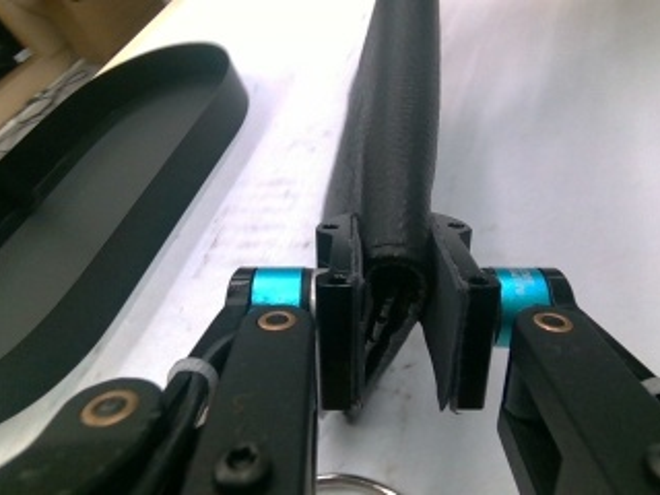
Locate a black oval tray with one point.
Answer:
(172, 133)

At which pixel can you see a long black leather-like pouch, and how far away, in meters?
(399, 133), 0.125 meters

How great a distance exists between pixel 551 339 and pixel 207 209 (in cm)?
22.5

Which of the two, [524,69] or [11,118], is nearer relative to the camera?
[524,69]

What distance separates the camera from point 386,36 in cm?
16.1

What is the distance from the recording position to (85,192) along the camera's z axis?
0.32 m

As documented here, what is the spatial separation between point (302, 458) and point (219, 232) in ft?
0.68

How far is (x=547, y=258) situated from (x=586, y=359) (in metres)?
0.12

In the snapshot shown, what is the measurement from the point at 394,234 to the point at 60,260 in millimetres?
250

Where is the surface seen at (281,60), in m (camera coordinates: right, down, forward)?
(-0.038, -0.148, 0.354)

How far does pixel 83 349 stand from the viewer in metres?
0.22

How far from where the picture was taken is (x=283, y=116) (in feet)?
0.99

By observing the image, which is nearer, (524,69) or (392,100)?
(392,100)

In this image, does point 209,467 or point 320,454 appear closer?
point 209,467

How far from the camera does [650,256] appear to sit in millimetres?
161

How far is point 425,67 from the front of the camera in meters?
0.15

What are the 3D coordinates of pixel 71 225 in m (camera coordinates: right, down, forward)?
(-0.168, -0.014, 0.296)

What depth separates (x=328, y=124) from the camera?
0.912 feet

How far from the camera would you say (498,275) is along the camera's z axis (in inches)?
3.40
